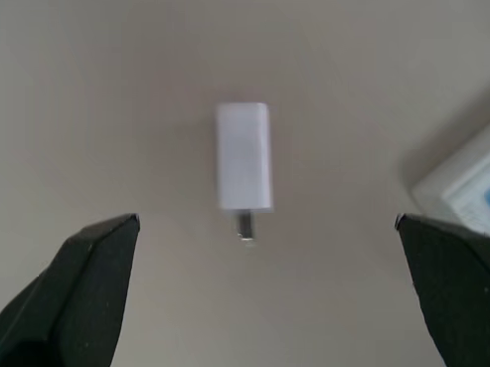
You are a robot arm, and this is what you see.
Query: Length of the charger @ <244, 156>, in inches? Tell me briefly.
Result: The longest visible dimension of the charger @ <244, 156> is 2.7 inches.
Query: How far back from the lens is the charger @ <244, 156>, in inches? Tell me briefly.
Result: The charger @ <244, 156> sits 7.0 inches from the camera.
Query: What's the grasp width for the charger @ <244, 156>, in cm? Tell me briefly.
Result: The charger @ <244, 156> has a width of 2.4 centimetres.
